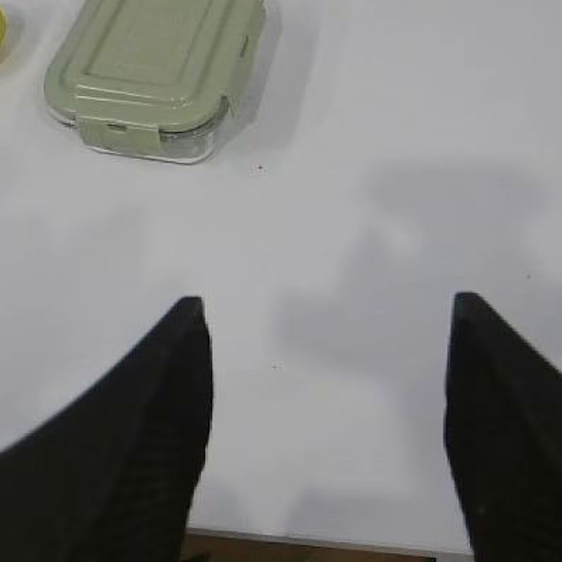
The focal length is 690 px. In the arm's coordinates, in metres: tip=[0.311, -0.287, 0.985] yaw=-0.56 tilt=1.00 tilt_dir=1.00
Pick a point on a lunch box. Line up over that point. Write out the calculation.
Lunch box: at (156, 55)
Going straight down, the gripper lands at: (307, 527)
Error right in the picture ≈ -0.088 m
Error up in the picture ≈ 0.241 m
Picture right, in the arm's axes = (cos(yaw), sin(yaw)) = (cos(-0.56), sin(-0.56)) = (0.847, -0.531)
Picture up, in the arm's axes = (-sin(yaw), cos(yaw)) = (0.531, 0.847)
Move = error right * picture right + error up * picture up = -0.088 * (0.847, -0.531) + 0.241 * (0.531, 0.847) = (0.053, 0.251) m
Target = tip + move = (0.311, -0.287) + (0.053, 0.251) = (0.364, -0.036) m
Length of the move = sqrt(0.053^2 + 0.251^2) = 0.257 m
Lined up before moving (within 0.02 m)? 0.257 >= 0.02, so no
